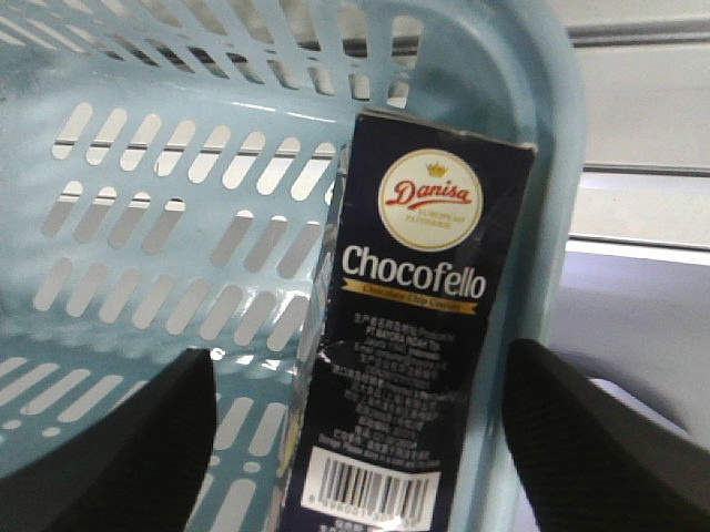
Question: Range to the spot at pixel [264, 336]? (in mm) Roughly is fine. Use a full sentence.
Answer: From the lens, the spot at pixel [264, 336] is about 289 millimetres away.

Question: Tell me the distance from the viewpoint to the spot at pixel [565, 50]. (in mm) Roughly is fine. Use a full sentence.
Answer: The spot at pixel [565, 50] has a depth from the camera of 127 millimetres.

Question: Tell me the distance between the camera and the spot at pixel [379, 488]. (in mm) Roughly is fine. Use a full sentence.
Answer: The distance between the lens and the spot at pixel [379, 488] is 130 millimetres.

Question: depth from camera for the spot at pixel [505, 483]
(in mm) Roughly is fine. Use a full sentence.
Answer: The camera sees the spot at pixel [505, 483] at a depth of 129 millimetres.

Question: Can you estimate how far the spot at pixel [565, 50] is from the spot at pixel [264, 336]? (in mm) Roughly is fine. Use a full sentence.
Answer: The straight-line distance between the spot at pixel [264, 336] and the spot at pixel [565, 50] is 211 millimetres.

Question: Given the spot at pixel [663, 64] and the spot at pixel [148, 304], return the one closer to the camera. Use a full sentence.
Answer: Of the spot at pixel [663, 64] and the spot at pixel [148, 304], the lower depth value goes to the spot at pixel [663, 64].

